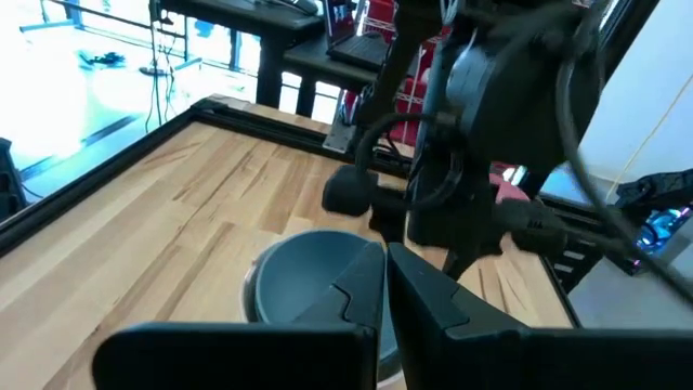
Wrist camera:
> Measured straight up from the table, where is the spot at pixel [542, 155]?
29.7 cm
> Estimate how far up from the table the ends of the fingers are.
28.4 cm
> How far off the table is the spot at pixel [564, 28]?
35.5 cm
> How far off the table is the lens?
35.7 cm
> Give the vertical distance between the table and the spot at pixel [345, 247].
10.8 cm
